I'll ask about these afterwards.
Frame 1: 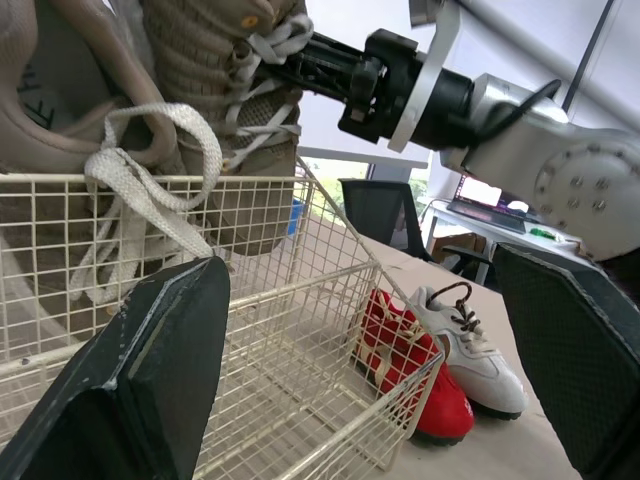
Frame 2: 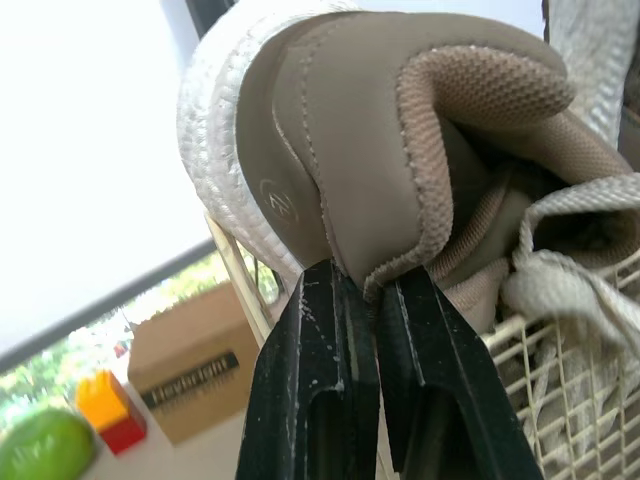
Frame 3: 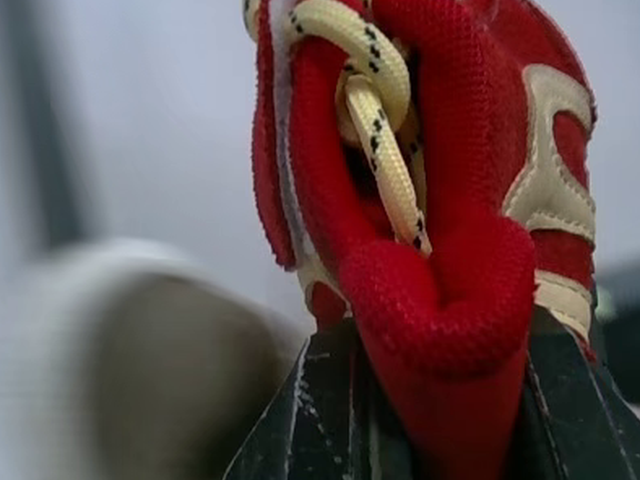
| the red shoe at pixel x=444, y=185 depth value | 7 centimeters |
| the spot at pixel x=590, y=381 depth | 6 centimeters |
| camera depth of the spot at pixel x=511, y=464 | 6 centimeters |
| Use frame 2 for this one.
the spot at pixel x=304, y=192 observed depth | 9 centimeters |
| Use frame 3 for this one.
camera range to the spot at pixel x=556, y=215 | 10 centimeters |
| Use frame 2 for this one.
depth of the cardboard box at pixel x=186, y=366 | 37 centimeters |
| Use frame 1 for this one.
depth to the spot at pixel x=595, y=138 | 20 centimeters |
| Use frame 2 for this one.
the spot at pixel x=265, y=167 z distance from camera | 10 centimeters |
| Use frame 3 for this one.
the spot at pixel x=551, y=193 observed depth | 9 centimeters |
